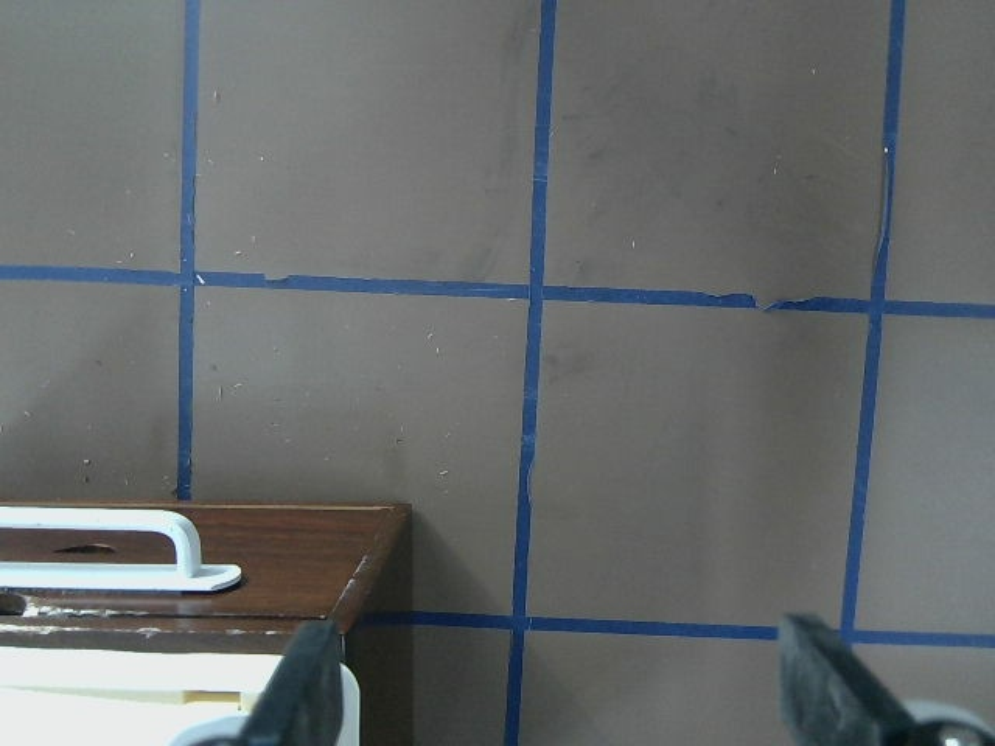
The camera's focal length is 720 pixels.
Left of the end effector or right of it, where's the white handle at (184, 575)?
left
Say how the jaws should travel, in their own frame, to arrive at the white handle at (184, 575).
left by 184 millimeters, down by 74 millimeters and forward by 219 millimeters
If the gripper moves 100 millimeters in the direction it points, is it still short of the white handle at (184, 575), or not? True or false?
true
